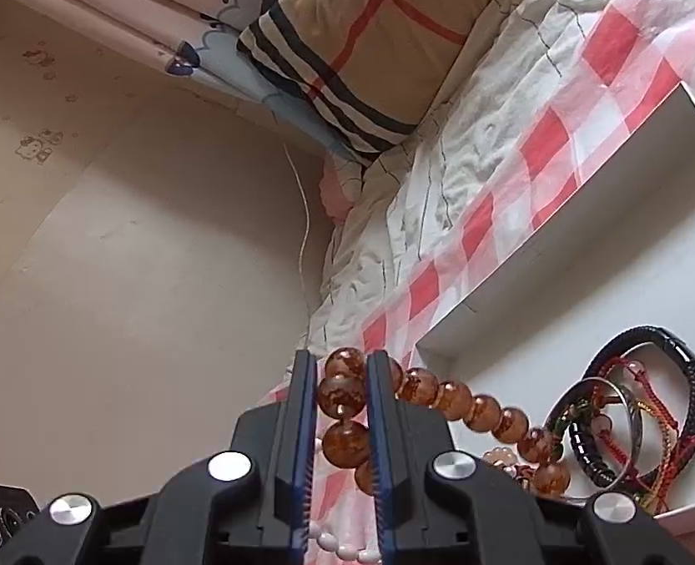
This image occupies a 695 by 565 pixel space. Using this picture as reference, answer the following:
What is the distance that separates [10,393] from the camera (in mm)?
802

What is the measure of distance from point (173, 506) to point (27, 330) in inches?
39.82

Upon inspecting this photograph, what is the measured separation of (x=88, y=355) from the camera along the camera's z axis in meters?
0.904

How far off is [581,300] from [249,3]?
983 millimetres

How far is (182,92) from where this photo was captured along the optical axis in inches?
52.19

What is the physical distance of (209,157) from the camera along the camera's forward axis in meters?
1.246

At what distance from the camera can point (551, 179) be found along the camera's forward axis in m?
0.386

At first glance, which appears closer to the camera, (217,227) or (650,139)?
(650,139)

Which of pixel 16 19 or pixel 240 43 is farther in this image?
pixel 16 19

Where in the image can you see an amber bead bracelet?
[456,402]

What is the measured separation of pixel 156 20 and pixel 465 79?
0.673 m

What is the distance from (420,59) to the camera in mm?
802

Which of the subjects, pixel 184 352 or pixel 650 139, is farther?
pixel 184 352

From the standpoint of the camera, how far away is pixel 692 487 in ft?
0.493

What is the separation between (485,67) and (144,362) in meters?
0.800

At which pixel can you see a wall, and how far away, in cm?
(89, 310), 94.7 cm

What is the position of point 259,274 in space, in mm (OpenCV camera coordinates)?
(-196, -16, 1134)

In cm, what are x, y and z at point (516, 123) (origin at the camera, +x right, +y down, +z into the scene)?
(18.8, -17.2, 52.6)

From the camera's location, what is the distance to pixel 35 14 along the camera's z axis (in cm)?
123.0
